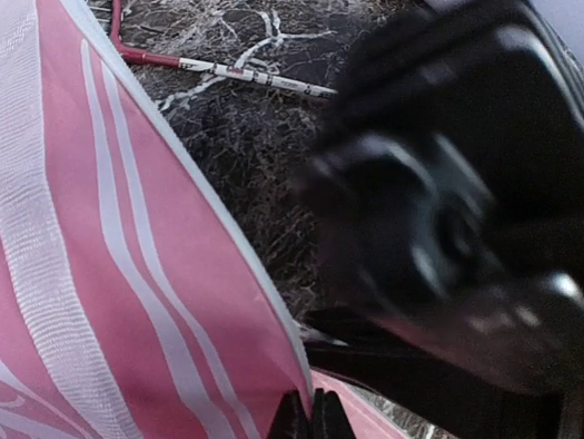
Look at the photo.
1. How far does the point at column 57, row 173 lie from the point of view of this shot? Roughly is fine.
approximately 5 in
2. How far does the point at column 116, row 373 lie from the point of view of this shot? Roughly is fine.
approximately 5 in
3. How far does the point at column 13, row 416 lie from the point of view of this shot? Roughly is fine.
approximately 5 in
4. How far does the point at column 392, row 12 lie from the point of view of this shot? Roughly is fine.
approximately 11 in
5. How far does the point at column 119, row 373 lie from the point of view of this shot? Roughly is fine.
approximately 5 in
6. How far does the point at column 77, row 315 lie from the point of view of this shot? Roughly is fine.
approximately 5 in
